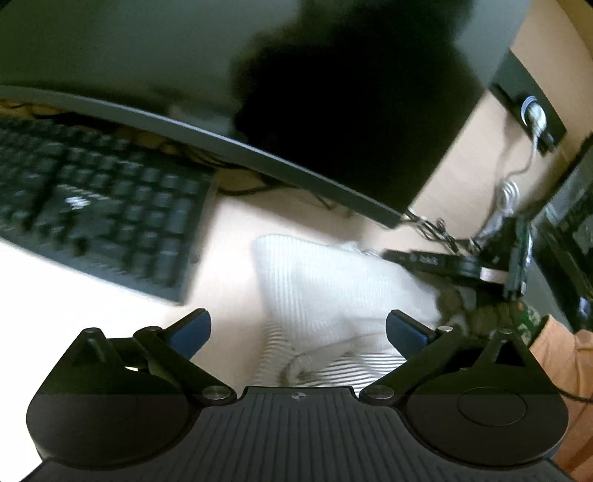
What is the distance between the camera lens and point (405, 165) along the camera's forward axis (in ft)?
0.738

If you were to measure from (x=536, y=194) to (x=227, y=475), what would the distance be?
2.345 feet

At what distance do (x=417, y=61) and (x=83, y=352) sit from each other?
0.259 m

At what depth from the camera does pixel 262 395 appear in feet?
0.201

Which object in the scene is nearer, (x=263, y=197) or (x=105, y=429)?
(x=105, y=429)

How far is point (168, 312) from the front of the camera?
0.628 feet

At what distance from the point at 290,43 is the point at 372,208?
0.158 metres

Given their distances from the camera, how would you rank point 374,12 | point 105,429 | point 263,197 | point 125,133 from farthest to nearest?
point 263,197
point 125,133
point 374,12
point 105,429

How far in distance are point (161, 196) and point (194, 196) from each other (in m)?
0.029

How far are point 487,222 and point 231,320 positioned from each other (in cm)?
58.2

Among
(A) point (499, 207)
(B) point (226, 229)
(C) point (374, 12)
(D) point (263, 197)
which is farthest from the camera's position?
(A) point (499, 207)

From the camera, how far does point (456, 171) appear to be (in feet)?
1.473

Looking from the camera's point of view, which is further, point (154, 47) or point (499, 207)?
point (499, 207)

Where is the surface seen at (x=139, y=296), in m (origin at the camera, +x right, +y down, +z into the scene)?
(-0.124, 0.040, 0.185)

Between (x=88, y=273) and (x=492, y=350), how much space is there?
24.1 cm

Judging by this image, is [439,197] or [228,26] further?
[439,197]

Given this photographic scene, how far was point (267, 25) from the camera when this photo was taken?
0.147m

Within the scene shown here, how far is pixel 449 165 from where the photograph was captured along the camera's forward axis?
0.442 m

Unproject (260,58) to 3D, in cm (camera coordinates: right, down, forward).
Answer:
(-2.8, -13.1, 16.4)

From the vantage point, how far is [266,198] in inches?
13.70

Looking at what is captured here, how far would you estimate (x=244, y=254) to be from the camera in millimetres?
271

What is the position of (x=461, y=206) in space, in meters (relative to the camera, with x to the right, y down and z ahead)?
(0.330, -0.078, 0.502)

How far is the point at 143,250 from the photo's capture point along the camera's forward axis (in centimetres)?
18.4
